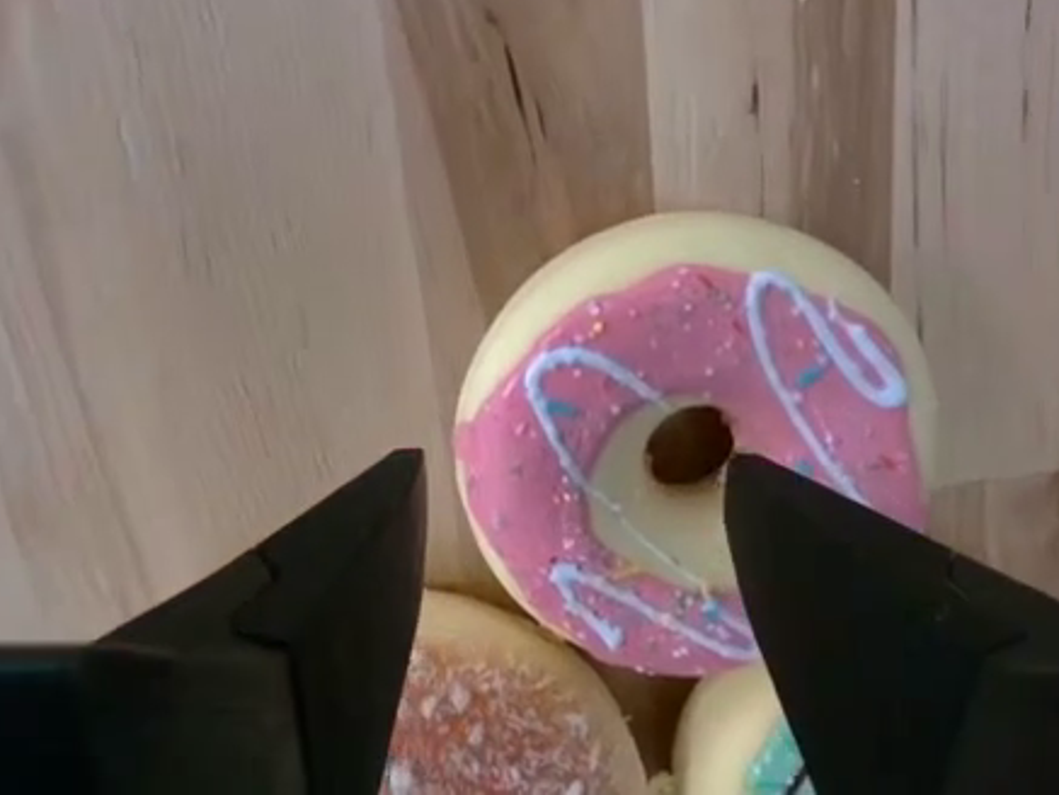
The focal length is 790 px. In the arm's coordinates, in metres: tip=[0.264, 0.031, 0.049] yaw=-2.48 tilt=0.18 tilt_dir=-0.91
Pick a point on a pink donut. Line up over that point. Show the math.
Pink donut: pixel (701, 461)
Going straight down, the gripper lands at: (573, 463)
Error right in the picture ≈ 0.026 m
Error up in the picture ≈ -0.007 m
Picture right, in the arm's axes = (cos(yaw), sin(yaw)) = (cos(-2.48), sin(-2.48)) = (-0.789, -0.614)
Picture up, in the arm's axes = (-sin(yaw), cos(yaw)) = (0.614, -0.789)
Move = error right * picture right + error up * picture up = 0.026 * (-0.789, -0.614) + (-0.007) * (0.614, -0.789) = (-0.025, -0.010) m
Target = tip + move = (0.264, 0.031) + (-0.025, -0.010) = (0.239, 0.021) m
Length of the move = sqrt((-0.025)^2 + (-0.010)^2) = 0.027 m
Lined up to begin with (within 0.02 m)? 0.027 >= 0.02, so no
